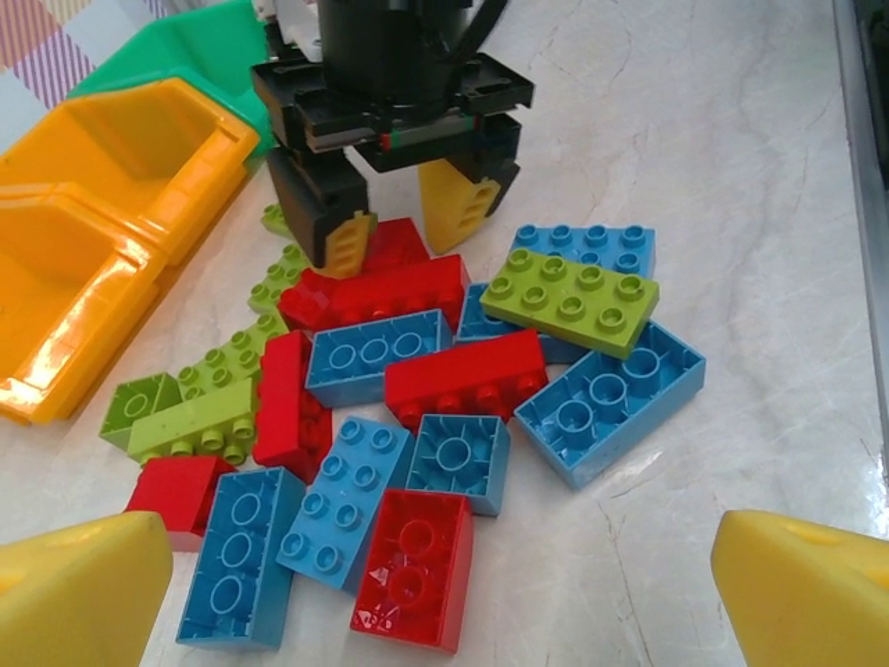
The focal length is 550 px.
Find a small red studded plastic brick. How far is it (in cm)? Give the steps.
Location: (411, 596)
Edges: (370, 554), (468, 576)
Size in the image = sqrt((468 - 370)**2 + (576 - 554)**2) = 100 px
Physical size ~ 3.4 cm
Distance = focal length * physical size / size in the image = 550 * 3.4 / 100 = 18.7 cm
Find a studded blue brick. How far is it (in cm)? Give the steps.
Location: (325, 545)
Edges: (314, 578), (383, 425)
Size in the image = sqrt((383 - 314)**2 + (578 - 425)**2) = 168 px
Physical size ~ 6.1 cm
Distance = focal length * physical size / size in the image = 550 * 6.1 / 168 = 20.0 cm
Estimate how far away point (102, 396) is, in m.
0.324
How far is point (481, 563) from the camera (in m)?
0.196
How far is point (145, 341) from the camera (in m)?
0.343
